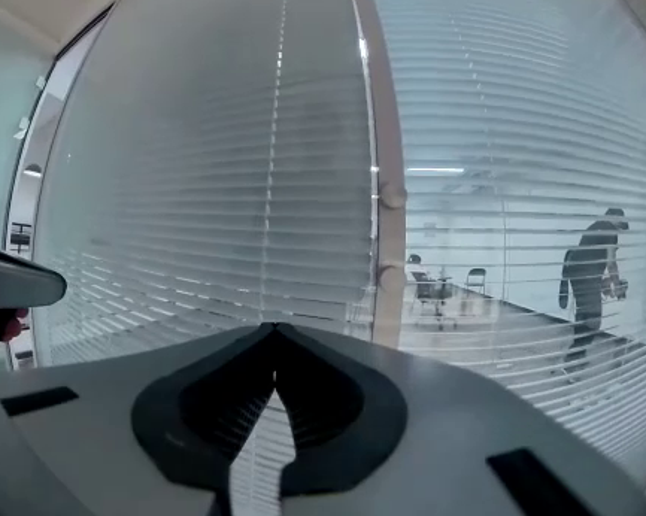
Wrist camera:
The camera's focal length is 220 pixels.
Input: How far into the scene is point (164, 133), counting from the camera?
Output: Approximately 13.3in.
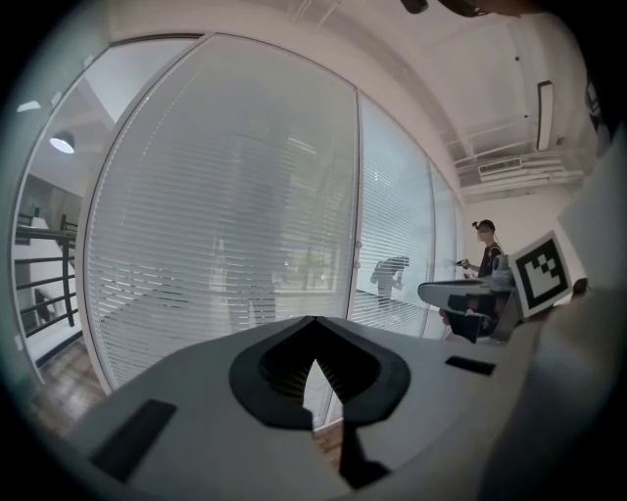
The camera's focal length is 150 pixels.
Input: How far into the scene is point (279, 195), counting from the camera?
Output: Approximately 17.4in.
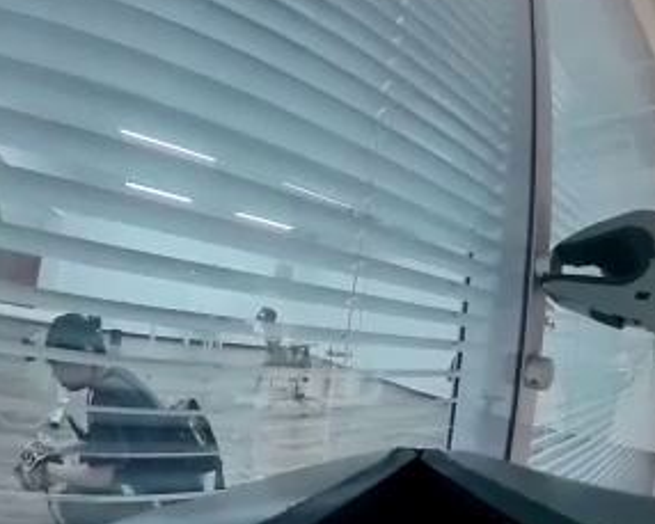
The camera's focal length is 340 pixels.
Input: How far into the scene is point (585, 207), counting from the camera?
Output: Approximately 14.5in.
